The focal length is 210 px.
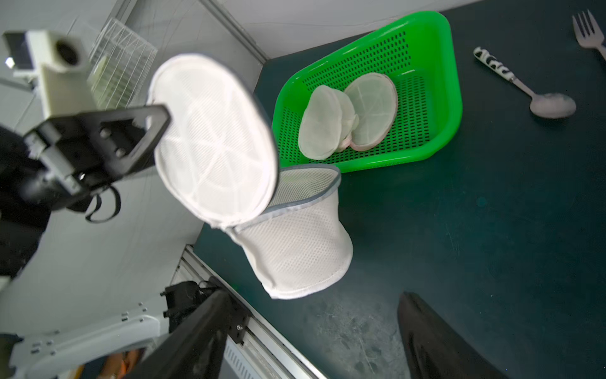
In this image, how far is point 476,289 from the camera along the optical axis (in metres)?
0.299

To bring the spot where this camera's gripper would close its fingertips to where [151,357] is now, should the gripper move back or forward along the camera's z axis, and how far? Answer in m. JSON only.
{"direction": "back", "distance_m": 0.035}

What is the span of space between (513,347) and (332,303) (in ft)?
0.833

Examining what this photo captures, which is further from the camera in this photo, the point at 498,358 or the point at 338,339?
the point at 338,339

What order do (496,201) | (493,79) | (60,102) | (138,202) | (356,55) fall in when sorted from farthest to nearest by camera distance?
1. (138,202)
2. (356,55)
3. (493,79)
4. (496,201)
5. (60,102)

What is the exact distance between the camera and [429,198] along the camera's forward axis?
369mm

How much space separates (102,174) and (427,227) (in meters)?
0.436

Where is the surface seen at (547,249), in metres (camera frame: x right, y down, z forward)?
(0.305, 0.078, 0.274)

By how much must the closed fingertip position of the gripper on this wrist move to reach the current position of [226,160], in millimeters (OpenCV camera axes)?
(-83, -72, 113)

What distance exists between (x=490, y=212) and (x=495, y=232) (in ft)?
0.090

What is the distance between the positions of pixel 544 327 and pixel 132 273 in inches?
36.33

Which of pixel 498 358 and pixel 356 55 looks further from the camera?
pixel 356 55

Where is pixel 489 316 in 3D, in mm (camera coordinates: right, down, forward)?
(239, 165, 284)

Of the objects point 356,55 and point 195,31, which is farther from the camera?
point 195,31

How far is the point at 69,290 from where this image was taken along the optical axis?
1.811 ft

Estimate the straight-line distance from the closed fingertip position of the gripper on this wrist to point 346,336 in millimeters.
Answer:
350

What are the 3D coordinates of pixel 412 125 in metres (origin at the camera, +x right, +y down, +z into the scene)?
(0.200, -0.109, 0.422)

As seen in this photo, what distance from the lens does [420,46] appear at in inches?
16.19

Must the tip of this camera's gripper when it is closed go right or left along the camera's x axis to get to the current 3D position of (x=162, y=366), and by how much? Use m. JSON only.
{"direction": "left", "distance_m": 0.041}

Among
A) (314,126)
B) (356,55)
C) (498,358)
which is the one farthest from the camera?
(314,126)

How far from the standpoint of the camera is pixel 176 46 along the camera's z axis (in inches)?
25.29

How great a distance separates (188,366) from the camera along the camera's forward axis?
6.8 cm

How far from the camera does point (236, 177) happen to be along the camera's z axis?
209 millimetres

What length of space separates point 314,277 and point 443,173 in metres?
0.279

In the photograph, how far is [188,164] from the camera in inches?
8.85

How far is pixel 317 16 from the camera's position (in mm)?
603

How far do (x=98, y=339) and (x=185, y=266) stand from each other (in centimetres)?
36.8
